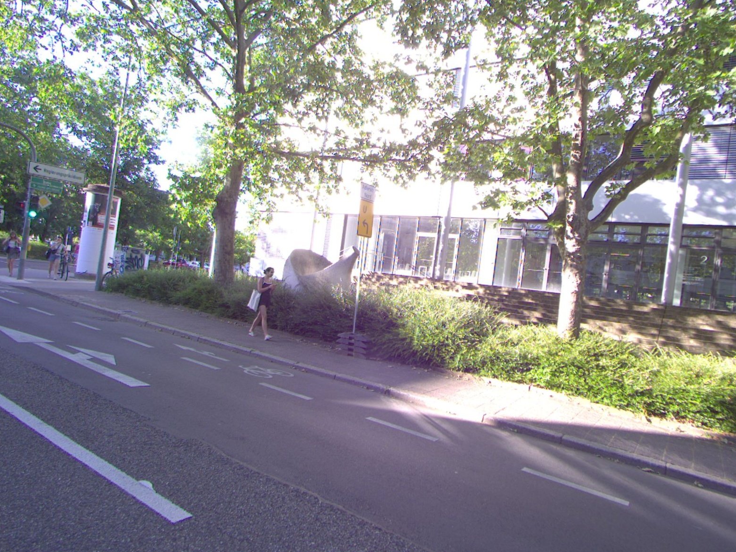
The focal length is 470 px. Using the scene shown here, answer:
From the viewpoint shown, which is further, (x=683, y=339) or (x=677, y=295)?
(x=677, y=295)

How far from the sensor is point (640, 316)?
13805mm

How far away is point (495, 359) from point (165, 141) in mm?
11531

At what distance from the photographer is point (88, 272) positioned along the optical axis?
2179 cm

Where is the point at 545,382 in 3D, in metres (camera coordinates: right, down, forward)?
(3.08, 1.78, 7.88)

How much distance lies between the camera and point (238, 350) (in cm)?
945

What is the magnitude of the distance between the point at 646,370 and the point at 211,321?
10.3 meters

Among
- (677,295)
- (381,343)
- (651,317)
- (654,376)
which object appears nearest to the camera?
(654,376)

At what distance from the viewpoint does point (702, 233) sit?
829 inches

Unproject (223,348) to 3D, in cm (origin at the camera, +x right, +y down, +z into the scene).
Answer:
(-294, 143, 968)

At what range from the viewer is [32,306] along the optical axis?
40.0 feet

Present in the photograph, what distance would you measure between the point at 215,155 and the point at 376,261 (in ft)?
47.7

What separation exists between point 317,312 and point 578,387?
587 cm

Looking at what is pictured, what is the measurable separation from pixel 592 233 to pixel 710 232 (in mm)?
17381

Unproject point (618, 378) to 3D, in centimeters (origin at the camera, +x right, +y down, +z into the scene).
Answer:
(411, 162, 738)

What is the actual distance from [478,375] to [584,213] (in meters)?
3.41

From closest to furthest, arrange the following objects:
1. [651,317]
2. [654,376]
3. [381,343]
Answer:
[654,376], [381,343], [651,317]

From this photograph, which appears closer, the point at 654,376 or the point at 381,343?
the point at 654,376

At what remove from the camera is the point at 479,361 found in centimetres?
850

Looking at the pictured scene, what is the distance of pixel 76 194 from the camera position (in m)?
40.1

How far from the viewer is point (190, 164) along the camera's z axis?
64.0 feet

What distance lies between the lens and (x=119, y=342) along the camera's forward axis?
868 centimetres

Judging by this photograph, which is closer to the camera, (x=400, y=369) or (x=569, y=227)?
(x=569, y=227)
